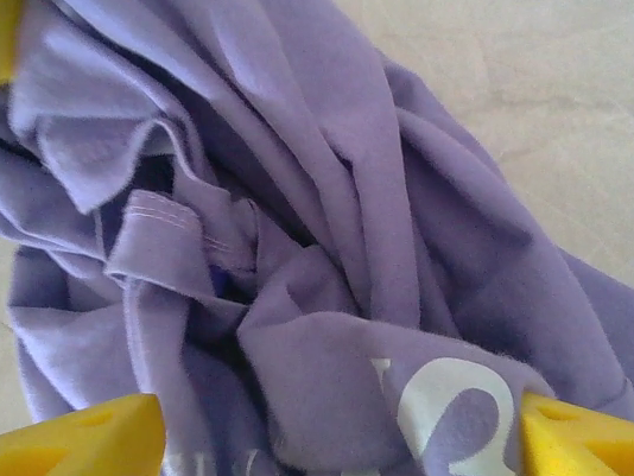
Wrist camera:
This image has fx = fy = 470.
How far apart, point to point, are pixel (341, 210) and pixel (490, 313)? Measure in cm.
5.7
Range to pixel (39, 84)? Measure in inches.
5.2
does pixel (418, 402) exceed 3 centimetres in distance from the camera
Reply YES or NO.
YES
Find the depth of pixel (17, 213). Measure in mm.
164
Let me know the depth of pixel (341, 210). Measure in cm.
13.3
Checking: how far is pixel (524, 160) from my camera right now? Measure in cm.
22.3
